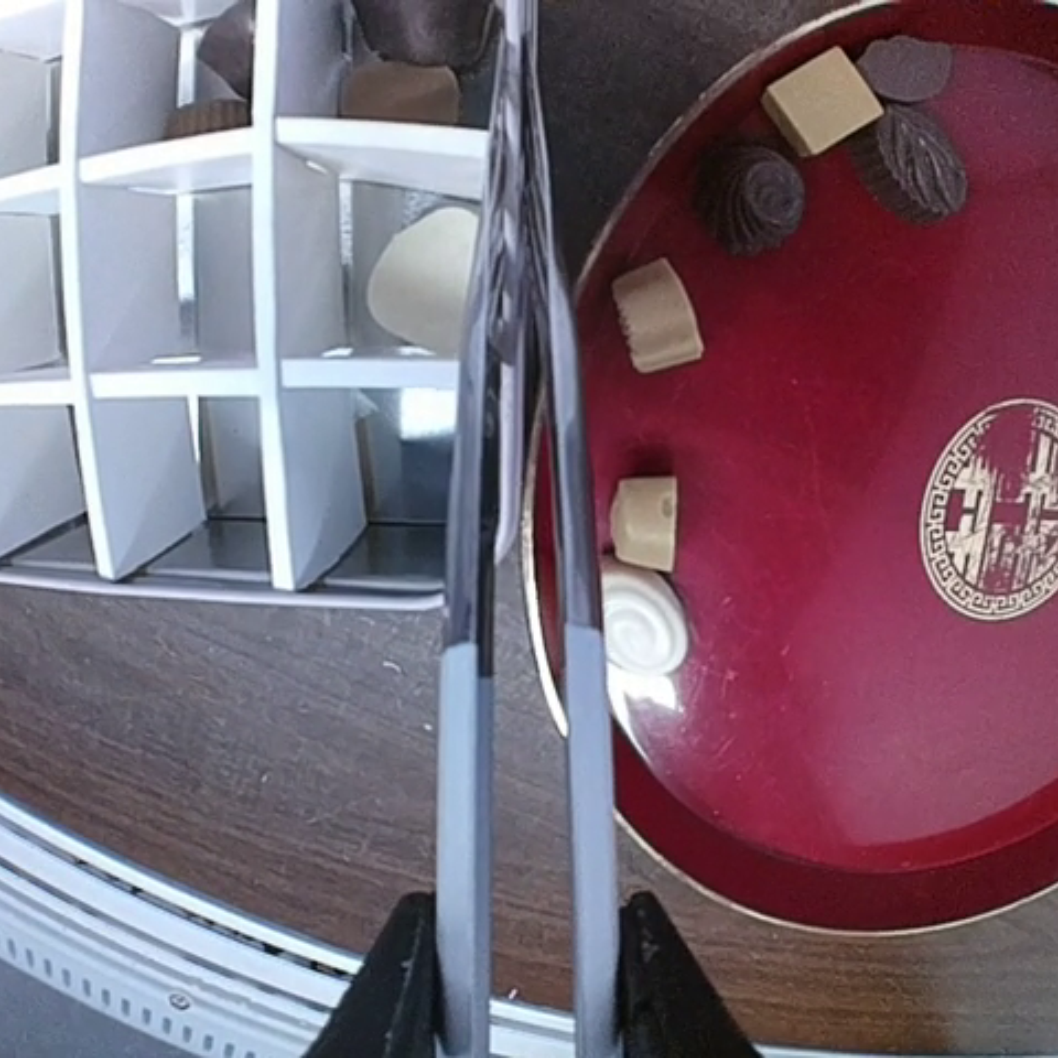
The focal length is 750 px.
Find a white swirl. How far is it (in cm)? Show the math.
Position in the image: (646, 629)
Edges: (645, 569), (645, 673)
Apparent span = 673 - 569 = 104 px
Actual span ≈ 2.9 cm
Depth = focal length · actual span / apparent span = 750 · 2.9 / 104 = 20.9 cm
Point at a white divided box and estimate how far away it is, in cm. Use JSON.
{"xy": [117, 373], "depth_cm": 13.6}
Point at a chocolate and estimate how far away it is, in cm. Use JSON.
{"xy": [750, 192], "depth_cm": 15.9}
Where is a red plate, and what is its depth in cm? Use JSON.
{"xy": [940, 693], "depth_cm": 21.5}
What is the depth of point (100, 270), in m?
0.13
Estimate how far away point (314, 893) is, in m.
0.25
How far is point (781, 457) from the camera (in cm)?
19.4
